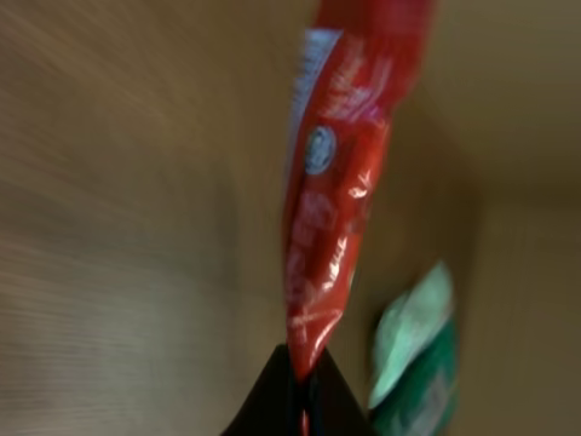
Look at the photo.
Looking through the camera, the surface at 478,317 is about 0.64 metres away.
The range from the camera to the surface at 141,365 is 0.17 metres.
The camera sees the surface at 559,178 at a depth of 0.49 metres.
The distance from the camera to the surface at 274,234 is 0.24 metres.
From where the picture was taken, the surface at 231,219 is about 0.21 metres away.
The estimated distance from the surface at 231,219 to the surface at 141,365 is 0.08 metres.
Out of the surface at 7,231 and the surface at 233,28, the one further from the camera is the surface at 233,28.
